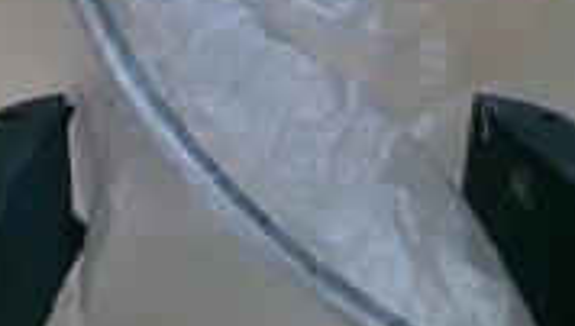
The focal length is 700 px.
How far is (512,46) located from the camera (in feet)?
0.830

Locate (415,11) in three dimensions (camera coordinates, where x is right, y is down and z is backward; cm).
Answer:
(4.4, -5.3, -24.6)

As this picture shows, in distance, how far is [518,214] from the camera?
9.9cm

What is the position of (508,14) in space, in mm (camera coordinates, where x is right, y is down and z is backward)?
(77, -53, -253)

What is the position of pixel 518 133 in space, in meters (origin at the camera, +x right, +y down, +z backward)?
(0.031, -0.004, -0.099)

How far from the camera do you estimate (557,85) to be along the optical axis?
25.2cm

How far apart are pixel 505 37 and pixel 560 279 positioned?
179 millimetres

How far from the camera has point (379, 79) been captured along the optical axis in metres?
0.240

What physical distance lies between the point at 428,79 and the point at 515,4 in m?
0.043

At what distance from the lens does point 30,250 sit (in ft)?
0.275

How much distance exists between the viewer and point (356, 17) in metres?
0.240

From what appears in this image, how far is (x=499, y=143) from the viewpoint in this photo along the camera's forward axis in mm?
107

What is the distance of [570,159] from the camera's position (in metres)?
0.089

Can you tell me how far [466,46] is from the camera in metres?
0.250
